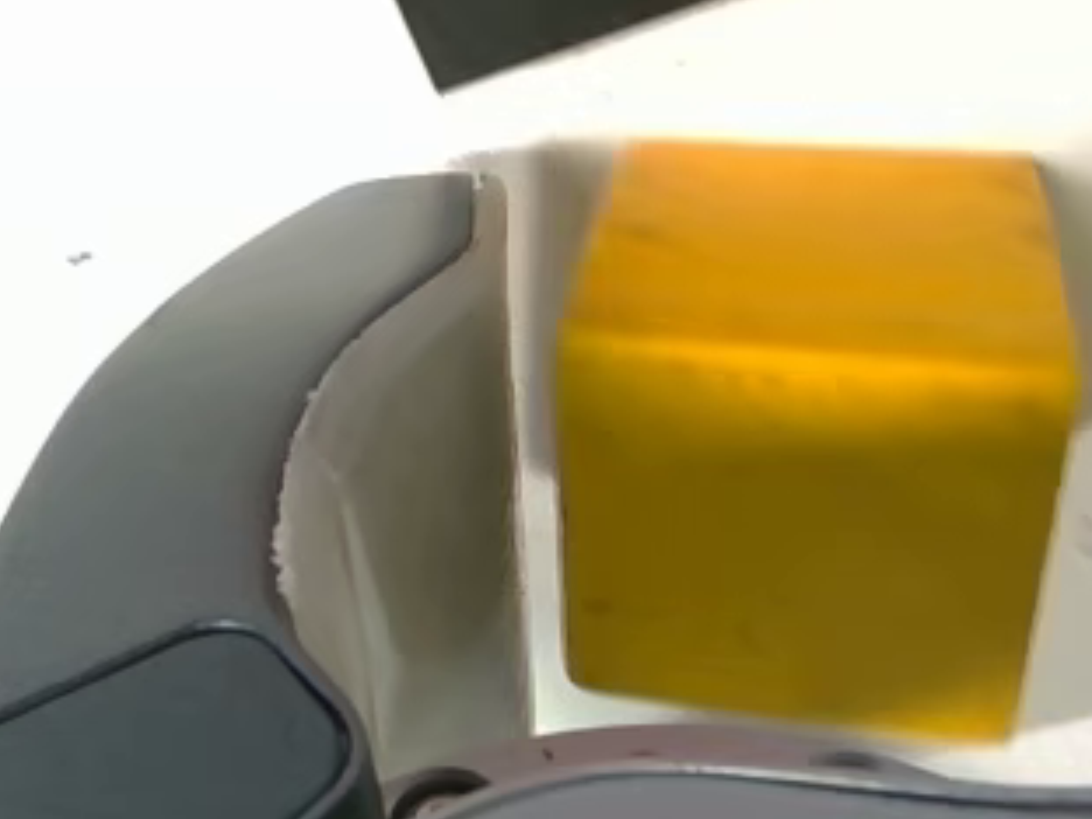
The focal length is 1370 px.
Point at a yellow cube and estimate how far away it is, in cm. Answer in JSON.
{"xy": [817, 355], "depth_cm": 10.7}
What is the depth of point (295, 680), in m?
0.07
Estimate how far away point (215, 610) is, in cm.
7.5
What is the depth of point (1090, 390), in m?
0.14
